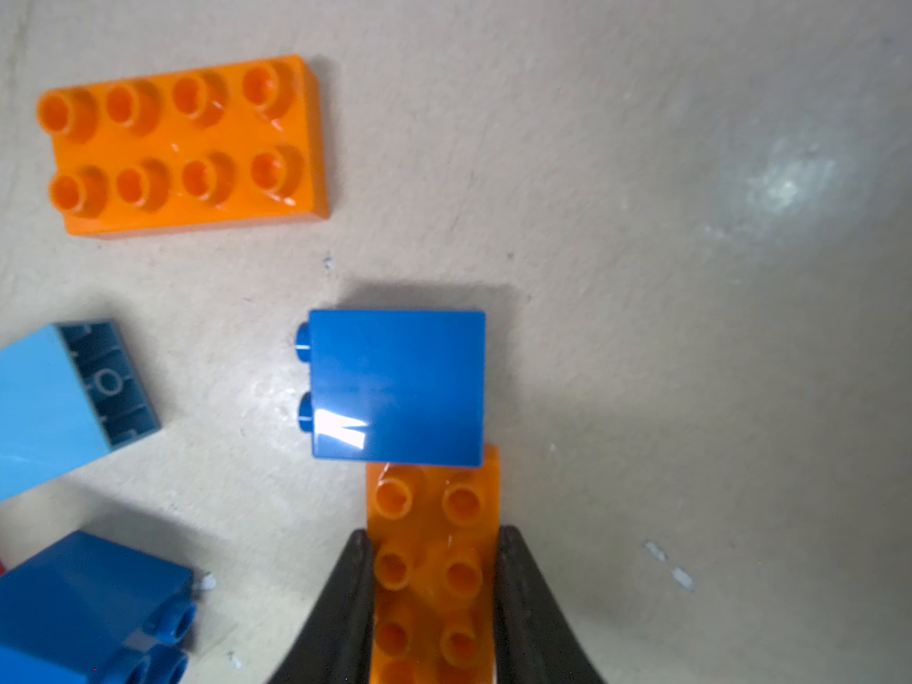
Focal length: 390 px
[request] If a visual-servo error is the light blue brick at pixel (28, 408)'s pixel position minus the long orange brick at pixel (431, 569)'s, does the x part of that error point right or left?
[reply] Left.
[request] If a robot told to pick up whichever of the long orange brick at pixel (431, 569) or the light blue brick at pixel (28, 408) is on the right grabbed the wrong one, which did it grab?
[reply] The light blue brick.
